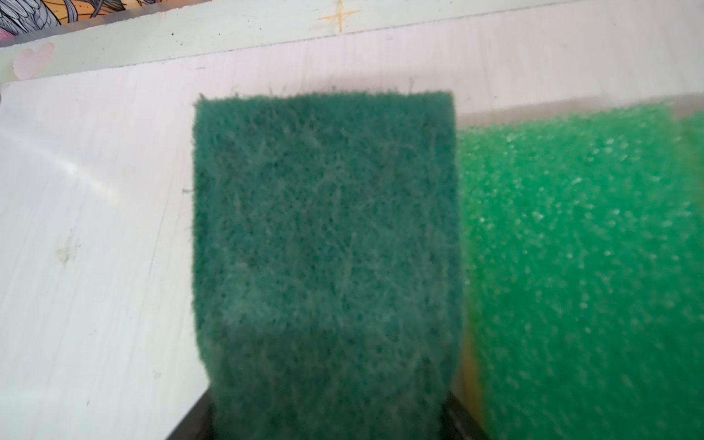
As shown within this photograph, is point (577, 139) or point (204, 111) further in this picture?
point (577, 139)

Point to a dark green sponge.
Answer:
[324, 235]

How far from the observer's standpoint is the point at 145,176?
141mm

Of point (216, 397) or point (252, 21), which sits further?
point (252, 21)

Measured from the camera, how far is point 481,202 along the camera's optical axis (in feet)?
0.322

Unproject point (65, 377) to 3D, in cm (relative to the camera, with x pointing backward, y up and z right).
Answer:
(-11.4, -6.1, -12.0)

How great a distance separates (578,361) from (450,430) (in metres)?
0.038

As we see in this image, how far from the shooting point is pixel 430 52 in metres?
0.144

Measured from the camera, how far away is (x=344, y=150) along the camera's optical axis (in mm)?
74

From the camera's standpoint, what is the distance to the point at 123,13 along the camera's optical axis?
0.321 meters

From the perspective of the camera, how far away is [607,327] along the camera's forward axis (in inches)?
3.28

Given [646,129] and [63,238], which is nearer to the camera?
[646,129]

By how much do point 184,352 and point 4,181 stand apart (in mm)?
155

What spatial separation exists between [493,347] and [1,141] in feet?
0.908

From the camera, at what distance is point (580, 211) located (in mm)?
93

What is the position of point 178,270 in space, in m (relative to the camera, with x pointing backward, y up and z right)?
(-0.123, -0.021, -0.076)

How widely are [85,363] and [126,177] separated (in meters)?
0.082

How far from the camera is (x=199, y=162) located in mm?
72
